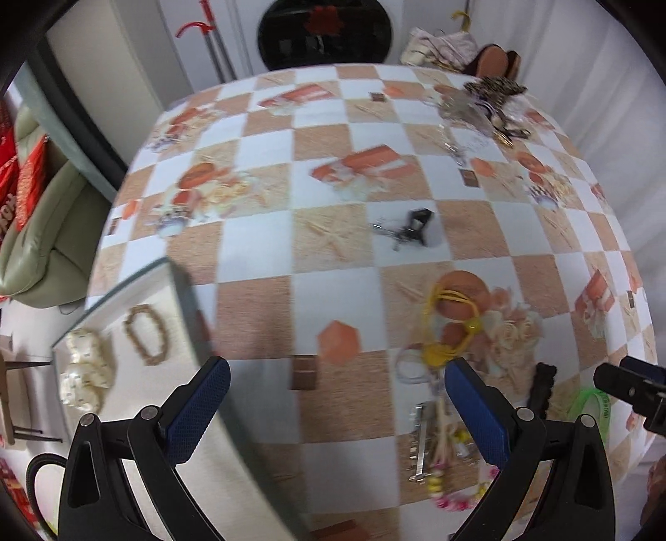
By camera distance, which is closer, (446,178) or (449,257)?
(449,257)

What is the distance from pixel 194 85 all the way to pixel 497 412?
1239 millimetres

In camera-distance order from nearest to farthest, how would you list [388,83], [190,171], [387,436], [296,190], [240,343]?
[387,436], [240,343], [296,190], [190,171], [388,83]

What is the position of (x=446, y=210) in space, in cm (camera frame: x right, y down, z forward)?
(10.4, -7.0, 21.8)

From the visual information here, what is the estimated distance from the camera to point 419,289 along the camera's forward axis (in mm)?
193

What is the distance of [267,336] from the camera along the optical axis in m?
0.18

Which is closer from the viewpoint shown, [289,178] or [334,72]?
[289,178]

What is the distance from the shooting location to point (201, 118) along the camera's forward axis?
292 mm

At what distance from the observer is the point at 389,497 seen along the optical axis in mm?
137

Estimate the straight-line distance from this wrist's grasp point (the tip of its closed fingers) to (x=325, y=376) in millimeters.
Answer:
53

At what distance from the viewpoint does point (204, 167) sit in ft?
0.83

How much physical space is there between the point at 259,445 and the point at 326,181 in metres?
0.23

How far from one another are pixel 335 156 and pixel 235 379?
0.23m

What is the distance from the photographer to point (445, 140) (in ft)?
0.84

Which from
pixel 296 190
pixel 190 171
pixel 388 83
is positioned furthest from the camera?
pixel 388 83

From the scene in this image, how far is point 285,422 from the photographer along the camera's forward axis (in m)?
0.16

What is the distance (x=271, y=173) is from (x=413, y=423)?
0.850 ft

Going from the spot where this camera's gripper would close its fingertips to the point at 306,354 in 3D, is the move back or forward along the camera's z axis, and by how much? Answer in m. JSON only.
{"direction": "forward", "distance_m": 0.049}

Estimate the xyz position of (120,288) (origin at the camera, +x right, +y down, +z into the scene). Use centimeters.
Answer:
(-19.2, 0.3, 16.9)

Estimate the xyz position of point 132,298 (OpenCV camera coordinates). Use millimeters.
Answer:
(-188, 13, 183)

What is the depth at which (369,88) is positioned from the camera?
0.30 meters

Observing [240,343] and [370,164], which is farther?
[370,164]

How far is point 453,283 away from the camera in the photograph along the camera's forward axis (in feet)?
0.64

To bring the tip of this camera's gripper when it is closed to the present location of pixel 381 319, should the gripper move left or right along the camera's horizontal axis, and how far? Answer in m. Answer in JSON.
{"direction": "right", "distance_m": 0.034}

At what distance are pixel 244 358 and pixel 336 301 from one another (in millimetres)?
82

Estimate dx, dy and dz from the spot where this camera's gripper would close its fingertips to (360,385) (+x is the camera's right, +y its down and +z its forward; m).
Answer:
(0.017, 0.037, 0.040)

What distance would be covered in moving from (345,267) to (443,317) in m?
0.09
